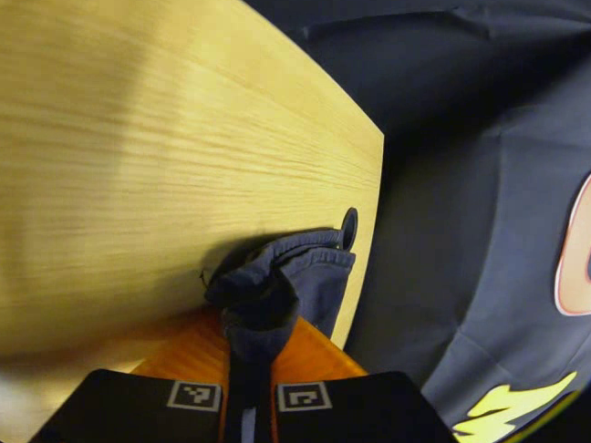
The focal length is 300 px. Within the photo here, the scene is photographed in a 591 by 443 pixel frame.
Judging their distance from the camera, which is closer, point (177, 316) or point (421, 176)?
point (177, 316)

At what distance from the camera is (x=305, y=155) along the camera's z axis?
0.198 meters

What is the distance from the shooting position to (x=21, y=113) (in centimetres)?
5.0

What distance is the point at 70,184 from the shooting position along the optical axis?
0.232 ft

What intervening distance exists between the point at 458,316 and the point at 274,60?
0.436 m

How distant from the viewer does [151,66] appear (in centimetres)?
8.4

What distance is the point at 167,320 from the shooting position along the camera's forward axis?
0.117m

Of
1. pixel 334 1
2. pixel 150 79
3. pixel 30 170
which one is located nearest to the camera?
pixel 30 170

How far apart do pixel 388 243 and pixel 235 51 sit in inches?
14.71

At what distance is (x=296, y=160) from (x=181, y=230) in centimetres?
10.0

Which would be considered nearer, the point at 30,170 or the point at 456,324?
the point at 30,170

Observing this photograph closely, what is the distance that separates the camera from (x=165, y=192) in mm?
105

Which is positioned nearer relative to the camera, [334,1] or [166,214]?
[166,214]

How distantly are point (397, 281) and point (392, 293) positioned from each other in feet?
0.079

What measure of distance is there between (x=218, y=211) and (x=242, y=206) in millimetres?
18

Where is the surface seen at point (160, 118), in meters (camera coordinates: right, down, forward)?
(-0.050, -0.043, 0.095)

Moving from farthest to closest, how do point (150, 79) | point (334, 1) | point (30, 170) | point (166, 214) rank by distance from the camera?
point (334, 1), point (166, 214), point (150, 79), point (30, 170)

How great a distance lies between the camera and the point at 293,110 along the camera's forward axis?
173mm

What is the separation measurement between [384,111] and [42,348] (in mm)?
504

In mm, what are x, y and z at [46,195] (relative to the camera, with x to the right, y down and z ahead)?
(-75, -6, 64)

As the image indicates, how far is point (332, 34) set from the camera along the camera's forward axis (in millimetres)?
430

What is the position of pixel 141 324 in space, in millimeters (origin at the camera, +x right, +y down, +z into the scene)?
(-63, 52, 105)

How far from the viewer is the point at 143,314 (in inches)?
4.14
